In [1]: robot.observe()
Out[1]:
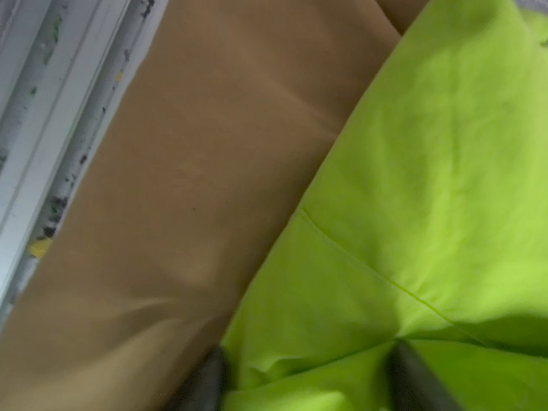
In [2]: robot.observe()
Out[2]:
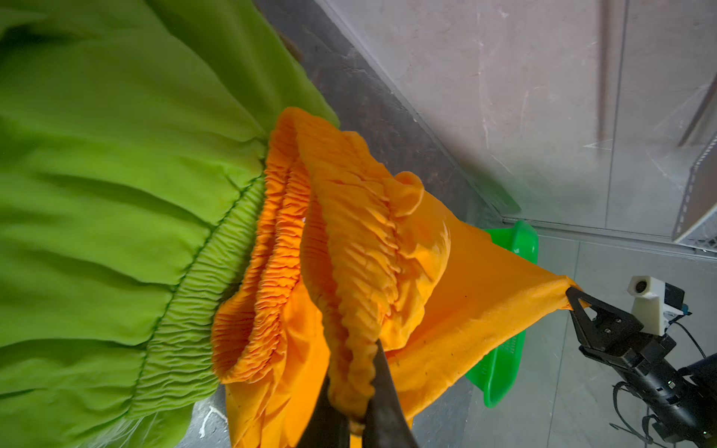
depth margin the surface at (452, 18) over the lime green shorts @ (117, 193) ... 131 mm
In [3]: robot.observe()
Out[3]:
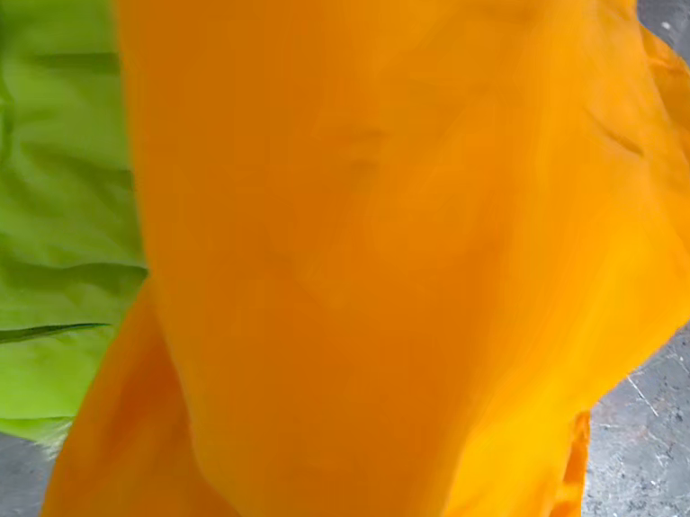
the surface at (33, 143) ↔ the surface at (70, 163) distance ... 14 mm
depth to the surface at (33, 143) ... 227 mm
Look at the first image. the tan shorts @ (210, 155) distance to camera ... 91 mm
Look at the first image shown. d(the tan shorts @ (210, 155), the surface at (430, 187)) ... 64 mm
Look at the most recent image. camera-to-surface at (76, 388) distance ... 245 mm
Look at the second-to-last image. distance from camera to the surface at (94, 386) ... 127 mm
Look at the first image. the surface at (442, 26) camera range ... 67 mm
